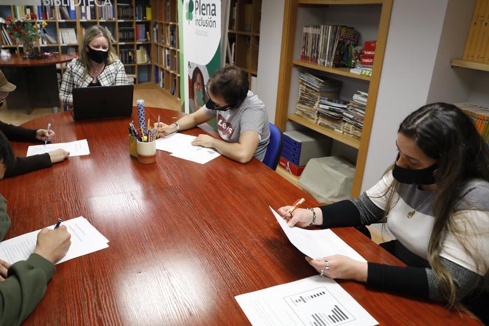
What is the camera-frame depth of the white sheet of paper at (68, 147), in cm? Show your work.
Edge pixels: (26, 154), (88, 146)
Physical size across the line of sight ≈ 33.3 cm
Apparent size = √((88 − 26)² + (154 − 146)²) = 63 px
Focal length ≈ 380 px
Depth = focal length × physical size / apparent size = 380 × 33.3 / 63 = 200.9 cm
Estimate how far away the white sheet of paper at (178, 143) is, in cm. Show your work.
Edge pixels: (157, 149), (196, 136)
Physical size across the line of sight ≈ 23.1 cm
Apparent size = √((196 − 157)² + (149 − 136)²) = 41 px
Depth = focal length × physical size / apparent size = 380 × 23.1 / 41 = 214.1 cm
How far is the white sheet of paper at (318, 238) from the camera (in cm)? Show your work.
Edge pixels: (270, 209), (366, 261)
Physical size across the line of sight ≈ 34.7 cm
Apparent size = √((366 − 270)² + (261 − 209)²) = 109 px
Depth = focal length × physical size / apparent size = 380 × 34.7 / 109 = 121.0 cm
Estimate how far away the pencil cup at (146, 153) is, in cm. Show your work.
Edge pixels: (146, 141), (146, 163)
Physical size across the line of sight ≈ 10.4 cm
Apparent size = 163 − 141 = 22 px
Depth = focal length × physical size / apparent size = 380 × 10.4 / 22 = 179.6 cm
